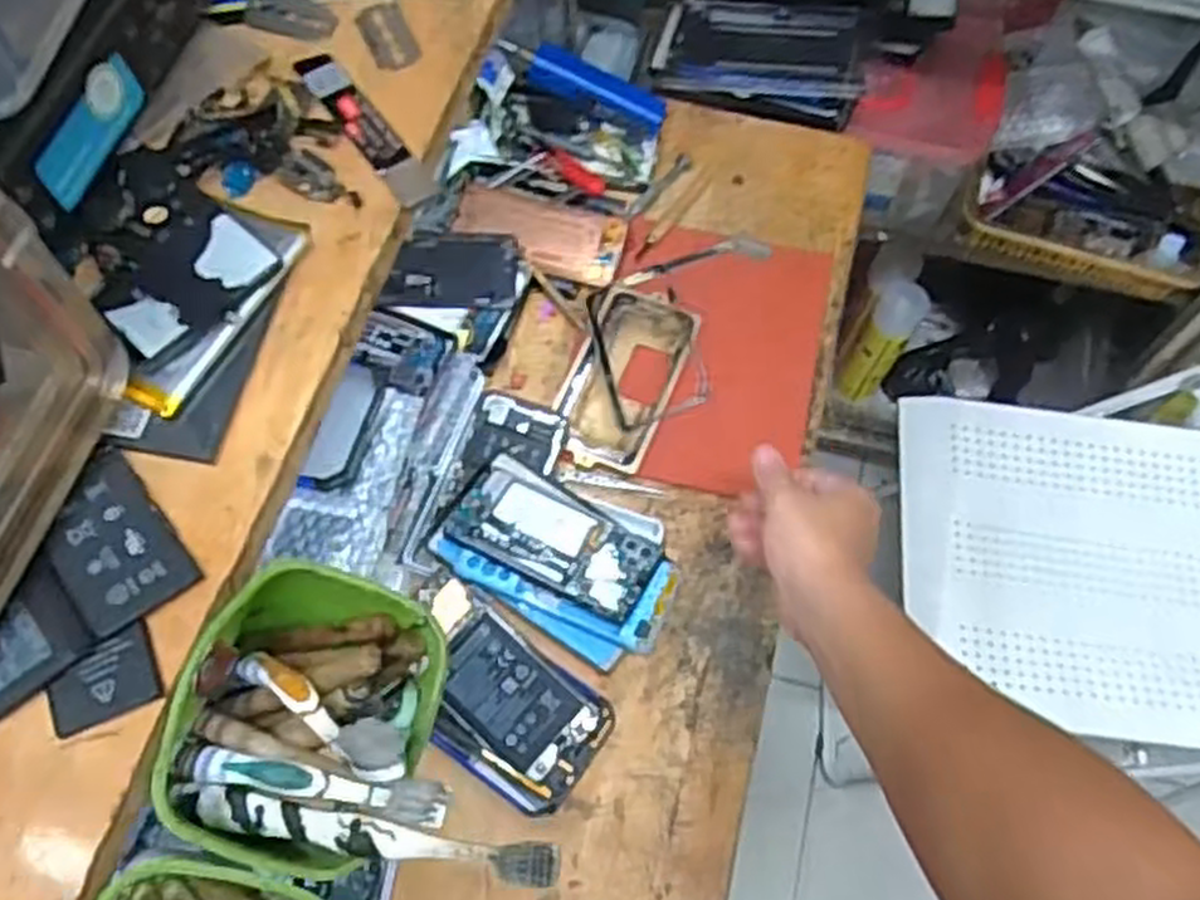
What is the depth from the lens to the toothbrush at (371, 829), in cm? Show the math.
Edge pixels: (186, 802), (558, 870)
True span across the line of sight ≈ 13.4 cm
Span in pixels = √((558 − 186)² + (870 − 802)²) = 378 px
Focal length ≈ 970 px
Distance = focal length × true span / span in pixels = 970 × 13.4 / 378 = 34.4 cm
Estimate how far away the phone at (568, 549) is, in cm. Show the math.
Edge pixels: (463, 490), (643, 593)
True span across the line of sight ≈ 15.7 cm
Span in pixels = √((643 − 463)² + (593 − 490)²) = 207 px
Distance = focal length × true span / span in pixels = 970 × 15.7 / 207 = 73.6 cm
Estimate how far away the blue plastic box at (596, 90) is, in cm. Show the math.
Edge pixels: (530, 58), (662, 124)
True span across the line of sight ≈ 13.7 cm
Span in pixels = √((662 − 530)² + (124 − 58)²) = 148 px
Distance = focal length × true span / span in pixels = 970 × 13.7 / 148 = 89.8 cm
